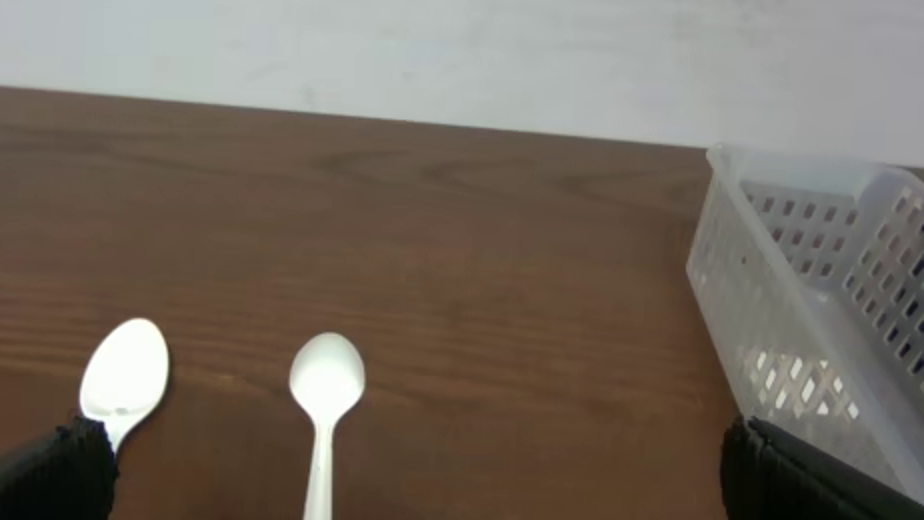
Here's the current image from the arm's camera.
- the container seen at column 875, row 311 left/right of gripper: right
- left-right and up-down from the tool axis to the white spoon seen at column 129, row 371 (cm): left by 13.3, down by 12.4
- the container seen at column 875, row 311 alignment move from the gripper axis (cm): right by 28.7, down by 15.1
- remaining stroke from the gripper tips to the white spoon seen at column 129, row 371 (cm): 17.3
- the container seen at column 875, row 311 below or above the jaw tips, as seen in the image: above
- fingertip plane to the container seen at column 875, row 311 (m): 0.265
